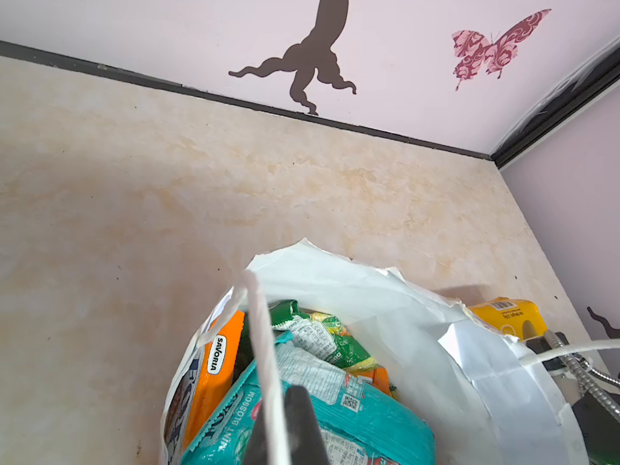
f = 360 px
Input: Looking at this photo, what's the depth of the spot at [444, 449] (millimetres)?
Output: 286
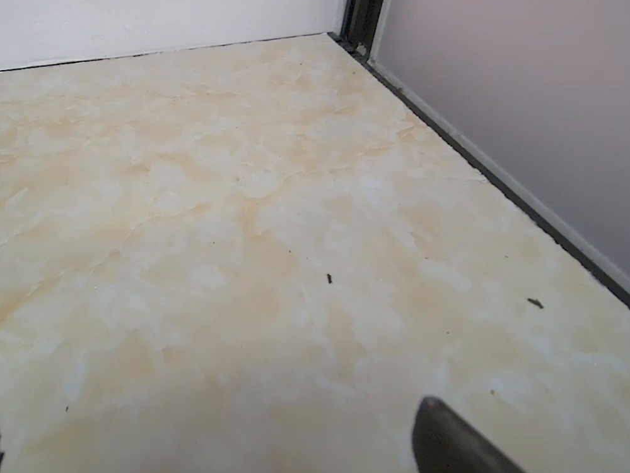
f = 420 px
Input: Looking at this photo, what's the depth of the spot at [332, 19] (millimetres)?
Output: 506
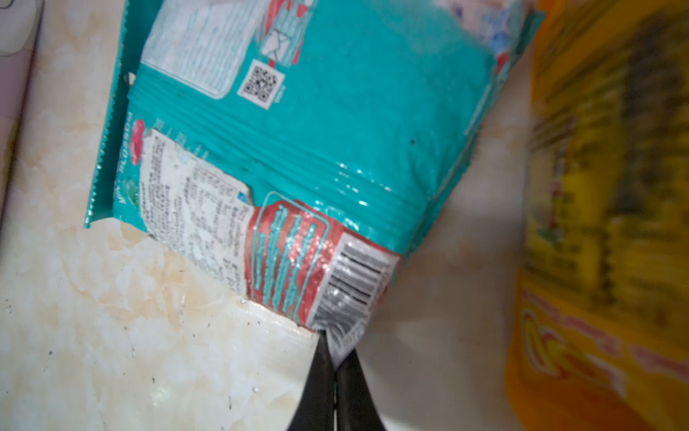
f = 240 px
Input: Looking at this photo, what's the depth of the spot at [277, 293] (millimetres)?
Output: 78
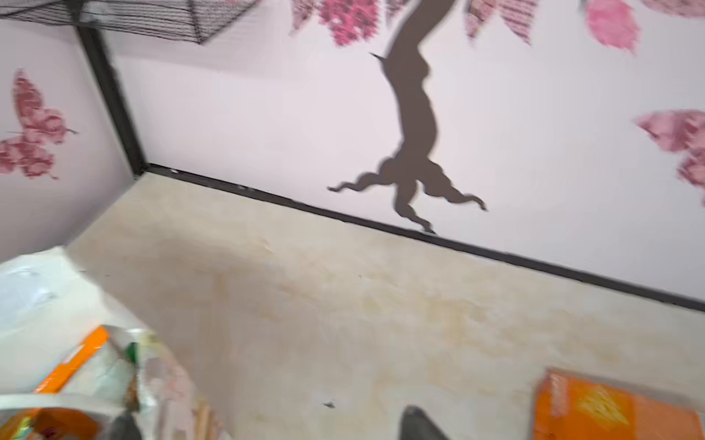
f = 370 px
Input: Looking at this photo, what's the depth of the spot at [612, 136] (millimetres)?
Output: 540
